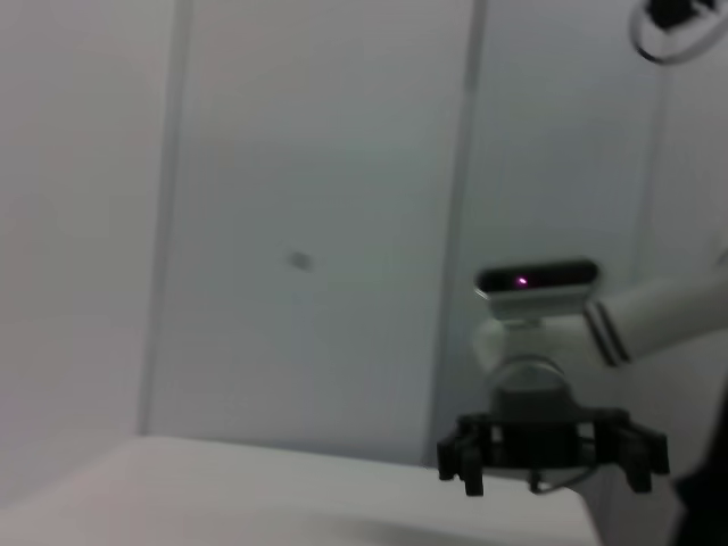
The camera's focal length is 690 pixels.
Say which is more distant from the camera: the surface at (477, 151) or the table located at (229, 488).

The surface at (477, 151).

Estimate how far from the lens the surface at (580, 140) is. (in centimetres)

90 cm.

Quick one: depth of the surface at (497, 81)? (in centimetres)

90 cm.

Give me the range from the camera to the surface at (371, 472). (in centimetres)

84 cm.

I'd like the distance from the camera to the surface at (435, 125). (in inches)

35 in.

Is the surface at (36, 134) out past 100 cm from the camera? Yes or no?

No.

